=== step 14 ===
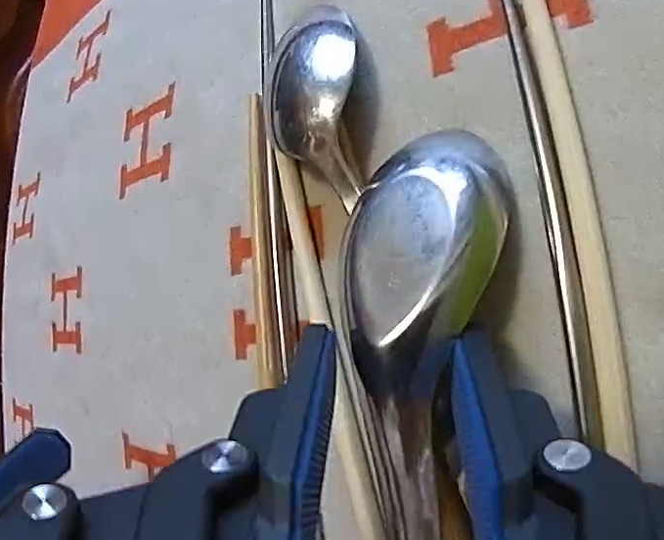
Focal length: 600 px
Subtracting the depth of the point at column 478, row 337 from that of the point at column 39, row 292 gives 21 cm.
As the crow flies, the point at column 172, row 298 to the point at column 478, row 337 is 14 cm.
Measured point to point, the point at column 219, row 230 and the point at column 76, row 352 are 13 cm apart.
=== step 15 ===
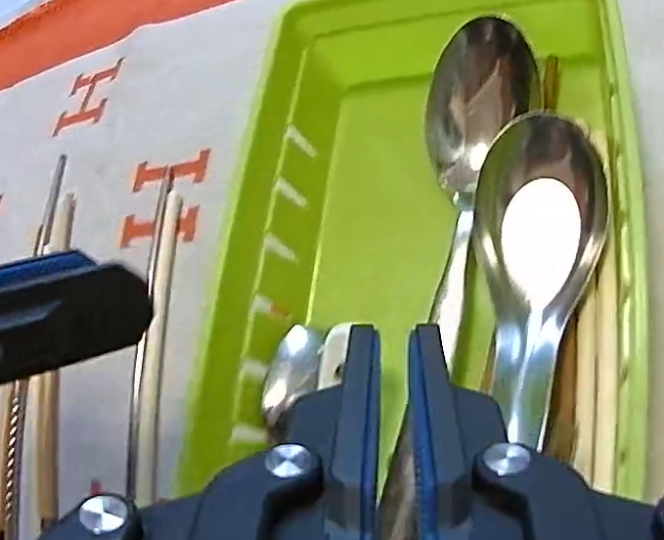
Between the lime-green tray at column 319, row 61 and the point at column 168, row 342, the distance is 12 cm.
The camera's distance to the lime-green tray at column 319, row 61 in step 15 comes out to 22 cm.
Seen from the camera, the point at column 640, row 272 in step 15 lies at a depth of 12 cm.
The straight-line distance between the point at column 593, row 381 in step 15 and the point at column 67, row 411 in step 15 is 21 cm.
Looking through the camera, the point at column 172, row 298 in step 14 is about 22 cm away.
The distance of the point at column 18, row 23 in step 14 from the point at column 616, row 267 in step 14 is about 63 cm.
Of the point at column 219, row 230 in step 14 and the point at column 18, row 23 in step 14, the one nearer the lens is the point at column 219, row 230 in step 14.
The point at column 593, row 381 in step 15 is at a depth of 15 cm.
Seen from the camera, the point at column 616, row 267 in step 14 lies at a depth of 11 cm.
